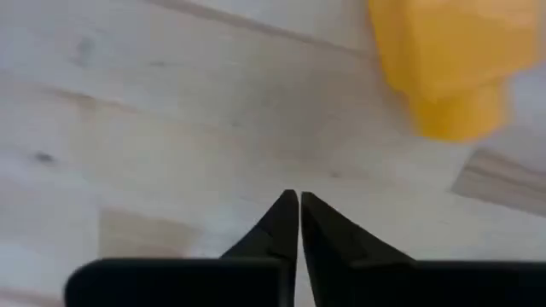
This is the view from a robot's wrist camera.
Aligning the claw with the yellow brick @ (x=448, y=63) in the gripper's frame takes 3.5 cm right and 5.3 cm up.
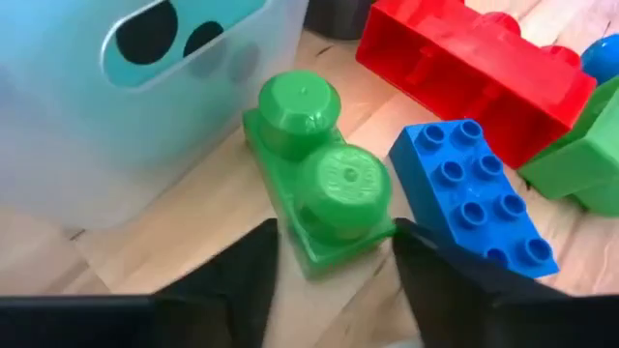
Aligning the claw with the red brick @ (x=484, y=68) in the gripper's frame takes 6.0 cm right and 5.4 cm up.
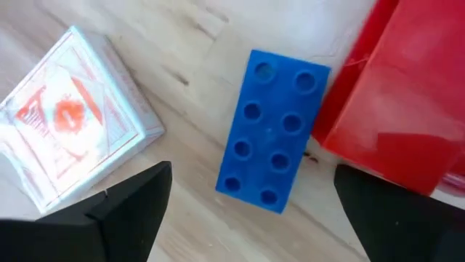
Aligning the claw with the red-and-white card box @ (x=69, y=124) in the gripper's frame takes 9.8 cm left and 1.6 cm up.
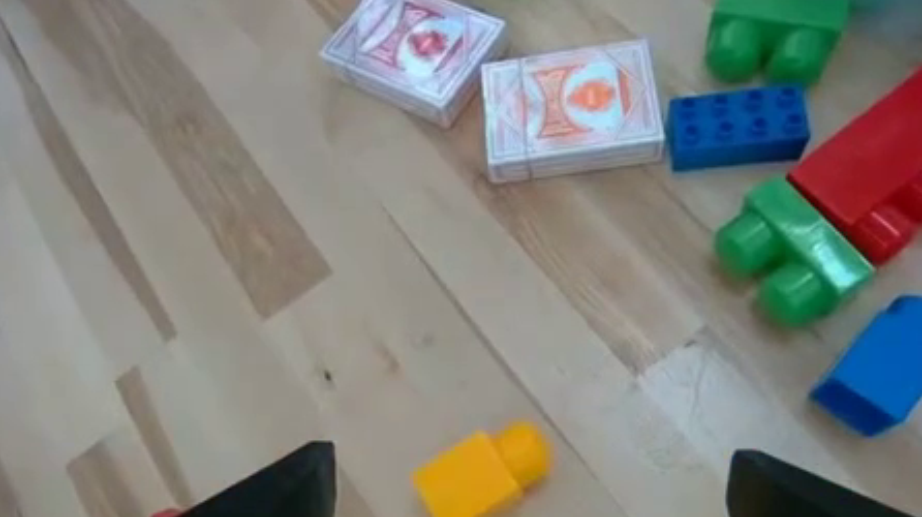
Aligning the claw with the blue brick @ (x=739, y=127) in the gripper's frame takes 12.1 cm right and 4.6 cm up.
